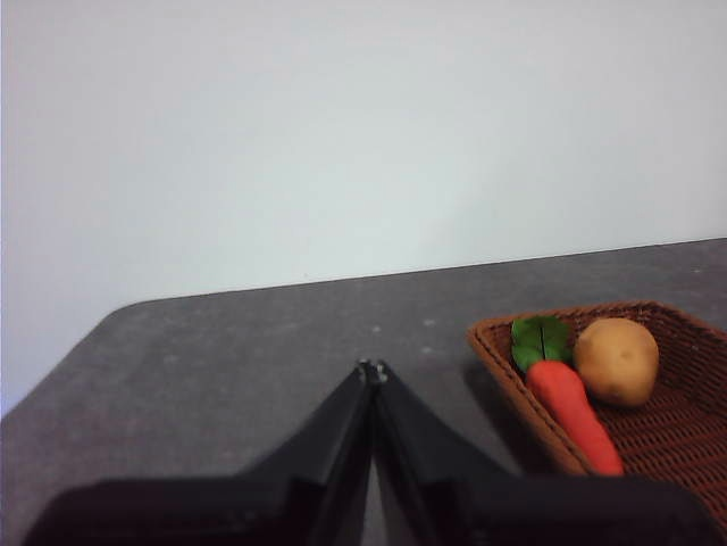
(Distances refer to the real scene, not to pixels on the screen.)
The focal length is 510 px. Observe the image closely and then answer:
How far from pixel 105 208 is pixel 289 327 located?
31.5 cm

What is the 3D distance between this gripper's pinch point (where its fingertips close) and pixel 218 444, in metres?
0.334

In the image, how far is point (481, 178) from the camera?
2.520ft

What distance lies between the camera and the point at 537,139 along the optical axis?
0.761 metres

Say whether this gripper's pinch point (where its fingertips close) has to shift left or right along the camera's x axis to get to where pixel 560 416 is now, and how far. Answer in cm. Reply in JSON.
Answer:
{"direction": "right", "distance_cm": 13.1}

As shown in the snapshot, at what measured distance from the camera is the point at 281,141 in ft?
2.338

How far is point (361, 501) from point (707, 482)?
0.311 meters

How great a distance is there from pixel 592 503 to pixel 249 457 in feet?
1.271

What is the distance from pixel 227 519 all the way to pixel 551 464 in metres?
0.366

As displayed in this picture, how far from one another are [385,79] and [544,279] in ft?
1.162

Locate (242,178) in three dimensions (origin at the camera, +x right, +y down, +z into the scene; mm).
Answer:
(-181, -134, 721)

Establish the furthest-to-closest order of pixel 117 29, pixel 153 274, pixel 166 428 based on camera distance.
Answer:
1. pixel 153 274
2. pixel 117 29
3. pixel 166 428

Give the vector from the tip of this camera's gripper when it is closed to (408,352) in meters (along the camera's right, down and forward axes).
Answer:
(0.039, 0.057, 0.418)

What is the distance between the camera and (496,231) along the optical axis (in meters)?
0.801

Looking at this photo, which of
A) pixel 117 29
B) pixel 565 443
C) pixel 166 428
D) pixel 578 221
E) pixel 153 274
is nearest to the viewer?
pixel 565 443

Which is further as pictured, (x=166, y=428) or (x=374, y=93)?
(x=374, y=93)

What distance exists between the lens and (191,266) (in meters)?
0.752

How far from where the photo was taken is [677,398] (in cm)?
41.7

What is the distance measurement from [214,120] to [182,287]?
245 mm

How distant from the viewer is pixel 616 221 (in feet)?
2.705

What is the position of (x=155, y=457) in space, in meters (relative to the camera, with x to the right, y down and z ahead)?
(-0.172, 0.146, 0.411)

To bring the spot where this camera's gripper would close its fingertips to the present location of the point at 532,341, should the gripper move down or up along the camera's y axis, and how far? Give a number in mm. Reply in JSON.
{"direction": "down", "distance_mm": 30}

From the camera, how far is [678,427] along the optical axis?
38.3cm

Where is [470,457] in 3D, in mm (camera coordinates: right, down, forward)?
(16, 30, 84)

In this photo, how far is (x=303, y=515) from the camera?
62 millimetres

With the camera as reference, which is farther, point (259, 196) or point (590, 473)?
point (259, 196)

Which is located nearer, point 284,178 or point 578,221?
point 284,178
